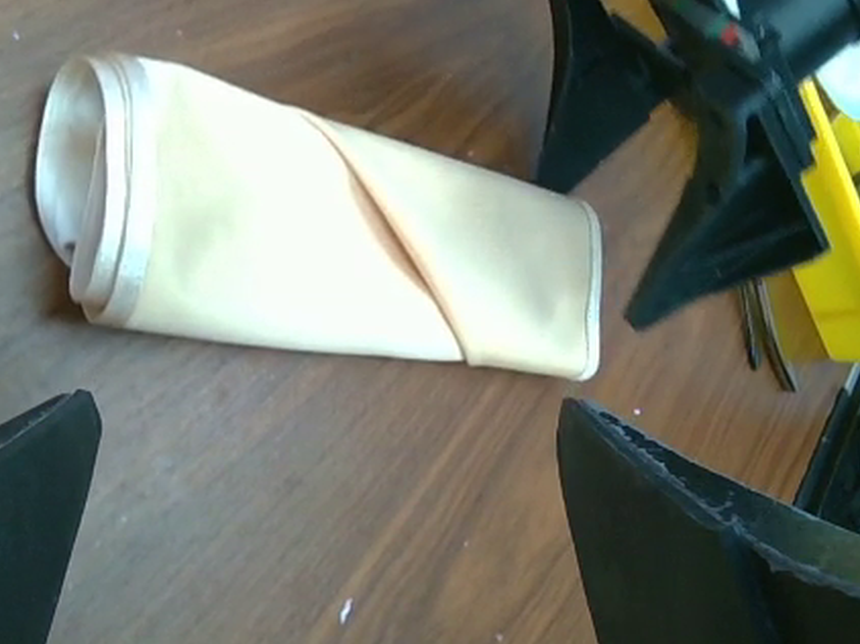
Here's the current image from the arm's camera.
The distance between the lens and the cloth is 253 mm.
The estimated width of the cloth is 84 mm.
